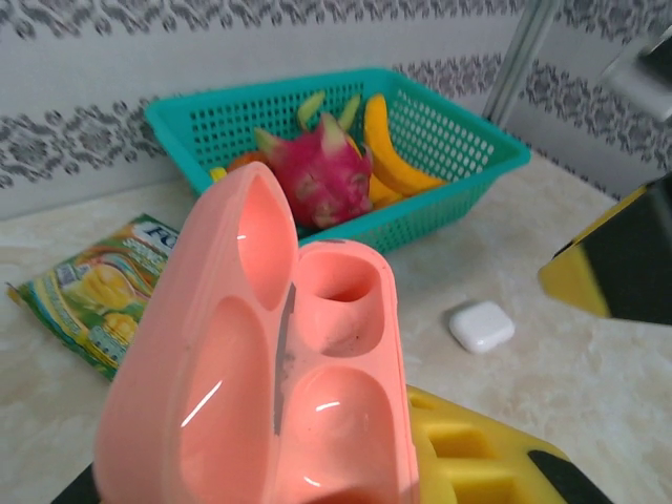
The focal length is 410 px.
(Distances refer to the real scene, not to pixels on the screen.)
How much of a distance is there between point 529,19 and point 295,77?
455 millimetres

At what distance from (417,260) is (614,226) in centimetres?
29.0

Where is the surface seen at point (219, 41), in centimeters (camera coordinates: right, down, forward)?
(-11.6, -22.8, 43.6)

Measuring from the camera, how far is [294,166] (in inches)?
16.27

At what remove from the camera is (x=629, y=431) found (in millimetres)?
343

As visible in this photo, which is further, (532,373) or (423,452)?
(532,373)

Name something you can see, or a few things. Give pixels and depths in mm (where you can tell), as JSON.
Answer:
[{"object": "pink dragon fruit", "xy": [320, 179], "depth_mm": 400}, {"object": "teal basket", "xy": [446, 205]}]

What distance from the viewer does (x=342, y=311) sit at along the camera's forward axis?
0.080m

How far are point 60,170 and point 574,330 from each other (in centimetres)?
55.5

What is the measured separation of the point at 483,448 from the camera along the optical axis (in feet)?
0.217

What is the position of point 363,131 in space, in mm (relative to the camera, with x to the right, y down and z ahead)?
(44, -156, 522)

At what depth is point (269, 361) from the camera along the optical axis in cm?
6.2

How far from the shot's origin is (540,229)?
1.759 feet

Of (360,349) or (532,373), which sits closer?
(360,349)

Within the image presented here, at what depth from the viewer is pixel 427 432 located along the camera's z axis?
0.223ft

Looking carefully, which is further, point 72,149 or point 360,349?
point 72,149

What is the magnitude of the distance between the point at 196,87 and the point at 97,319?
10.71 inches

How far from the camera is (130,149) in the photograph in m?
0.453
